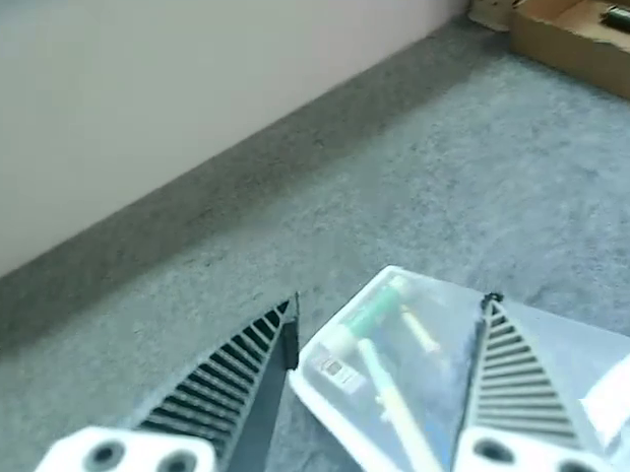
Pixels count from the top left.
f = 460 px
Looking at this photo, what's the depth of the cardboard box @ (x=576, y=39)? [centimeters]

50.4 centimeters

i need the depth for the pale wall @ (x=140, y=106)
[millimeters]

454 millimeters

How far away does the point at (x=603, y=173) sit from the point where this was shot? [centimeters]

43.2 centimeters

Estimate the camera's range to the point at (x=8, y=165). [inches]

16.3 inches

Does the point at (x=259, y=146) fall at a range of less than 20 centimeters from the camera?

Nope

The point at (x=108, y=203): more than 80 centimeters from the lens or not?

Nope

